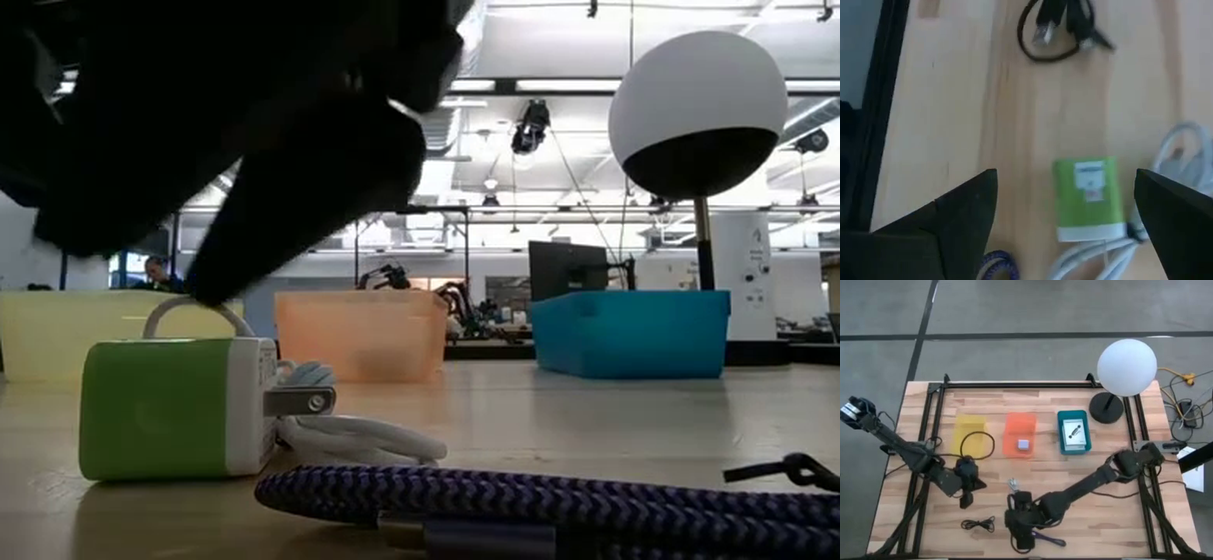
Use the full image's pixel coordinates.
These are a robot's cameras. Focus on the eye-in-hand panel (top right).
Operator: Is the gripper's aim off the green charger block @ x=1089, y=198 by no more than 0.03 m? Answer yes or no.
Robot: Yes
